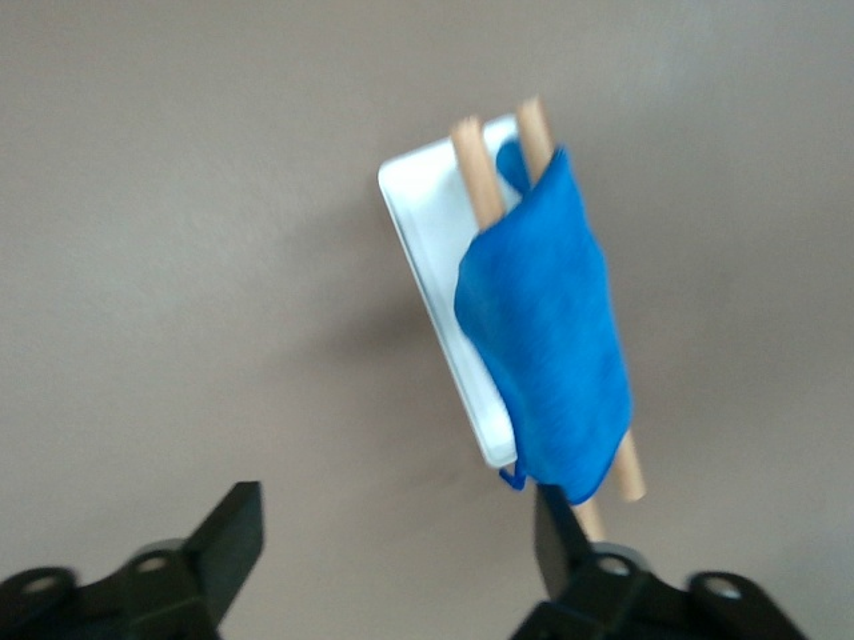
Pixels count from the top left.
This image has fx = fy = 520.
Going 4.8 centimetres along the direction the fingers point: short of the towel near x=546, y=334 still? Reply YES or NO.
YES
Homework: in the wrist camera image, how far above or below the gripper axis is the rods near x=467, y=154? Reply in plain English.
In the gripper's frame, the rods near x=467, y=154 sits relative to its pointing line, up or down, at 13.1 centimetres up.
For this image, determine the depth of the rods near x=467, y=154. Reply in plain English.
Relative to the camera, the rods near x=467, y=154 sits at a depth of 22.5 centimetres.
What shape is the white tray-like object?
It is a rectangle with rounded corners.
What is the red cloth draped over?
The cloth is blue, not red.
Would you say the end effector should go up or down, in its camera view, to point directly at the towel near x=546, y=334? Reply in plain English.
In the wrist camera frame, the gripper points at the towel near x=546, y=334 by going up.
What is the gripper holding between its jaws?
Nothing; the jaws are open.
